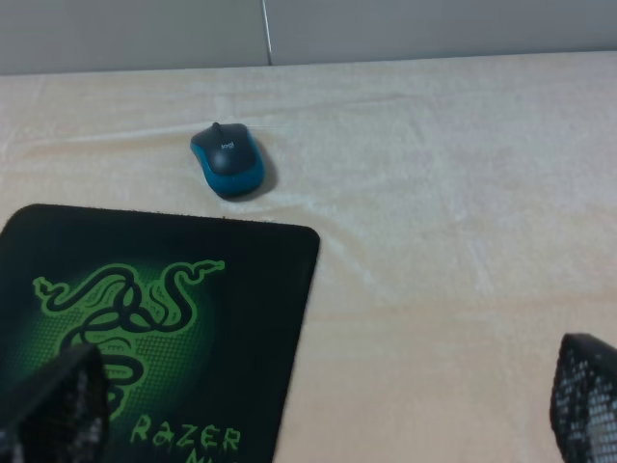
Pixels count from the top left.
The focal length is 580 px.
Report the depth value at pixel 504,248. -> Looks like 0.471 m.
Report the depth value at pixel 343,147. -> Looks like 0.564 m.
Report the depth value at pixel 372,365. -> Looks like 0.409 m.
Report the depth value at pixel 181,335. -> Looks like 0.429 m.
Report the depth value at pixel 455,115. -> Looks like 0.586 m.
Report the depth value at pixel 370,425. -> Looks like 0.381 m.
